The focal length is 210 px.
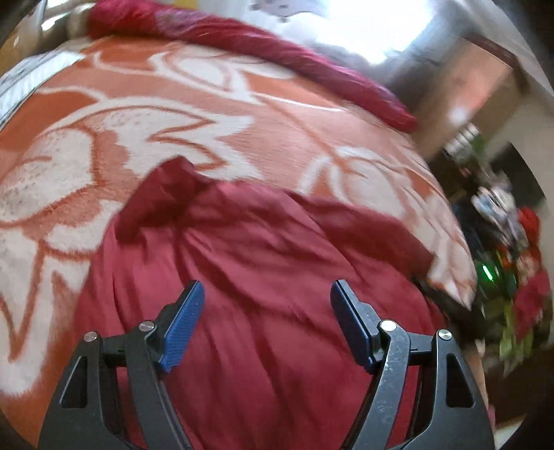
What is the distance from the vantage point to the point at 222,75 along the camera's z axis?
0.470 metres

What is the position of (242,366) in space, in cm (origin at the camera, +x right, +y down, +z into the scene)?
(-1.3, 7.5, 9.7)

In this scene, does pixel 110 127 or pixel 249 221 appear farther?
pixel 110 127

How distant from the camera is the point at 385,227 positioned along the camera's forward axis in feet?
0.678

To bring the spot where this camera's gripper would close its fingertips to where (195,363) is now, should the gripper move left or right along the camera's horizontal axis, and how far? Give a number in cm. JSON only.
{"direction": "left", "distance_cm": 3.7}

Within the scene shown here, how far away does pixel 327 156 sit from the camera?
0.431 m

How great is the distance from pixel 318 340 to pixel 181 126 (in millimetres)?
357

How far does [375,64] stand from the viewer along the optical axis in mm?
1065

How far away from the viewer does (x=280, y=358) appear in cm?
10.5

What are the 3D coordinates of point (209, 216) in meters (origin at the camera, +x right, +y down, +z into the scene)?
(-0.041, -0.007, 0.149)

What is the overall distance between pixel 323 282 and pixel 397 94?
241.2cm

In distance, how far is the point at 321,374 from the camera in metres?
0.105

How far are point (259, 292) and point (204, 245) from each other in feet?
0.152

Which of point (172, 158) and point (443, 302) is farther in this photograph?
point (443, 302)

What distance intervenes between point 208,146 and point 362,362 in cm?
33.1

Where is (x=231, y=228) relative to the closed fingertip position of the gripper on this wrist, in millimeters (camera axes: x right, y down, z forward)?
(-25, -33, 19)

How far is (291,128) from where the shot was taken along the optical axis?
434 mm

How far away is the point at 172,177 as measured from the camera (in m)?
0.144

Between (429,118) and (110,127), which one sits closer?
(110,127)

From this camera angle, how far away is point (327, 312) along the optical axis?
0.131 metres

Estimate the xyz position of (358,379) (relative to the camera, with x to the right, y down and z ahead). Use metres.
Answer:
(0.063, 0.105, 0.110)

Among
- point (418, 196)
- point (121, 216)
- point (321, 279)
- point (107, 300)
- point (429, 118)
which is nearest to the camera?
point (107, 300)

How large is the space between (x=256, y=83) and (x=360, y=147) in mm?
355

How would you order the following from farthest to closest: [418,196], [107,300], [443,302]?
[418,196] → [443,302] → [107,300]

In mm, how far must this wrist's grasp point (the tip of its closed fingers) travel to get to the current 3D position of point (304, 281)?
30

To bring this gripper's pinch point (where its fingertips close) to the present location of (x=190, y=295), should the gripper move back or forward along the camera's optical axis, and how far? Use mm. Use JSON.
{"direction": "back", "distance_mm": 36}

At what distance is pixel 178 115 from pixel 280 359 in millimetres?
391
